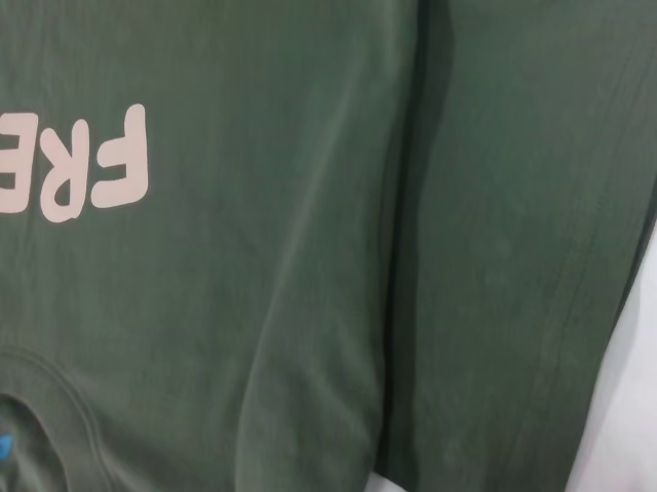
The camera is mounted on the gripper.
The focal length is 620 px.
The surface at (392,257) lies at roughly 23.3 cm from the camera.
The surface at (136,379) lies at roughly 28.2 cm from the camera.
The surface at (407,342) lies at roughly 22.7 cm from the camera.
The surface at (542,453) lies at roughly 20.4 cm from the camera.
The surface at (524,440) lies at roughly 20.7 cm from the camera.
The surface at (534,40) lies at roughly 22.0 cm from the camera.
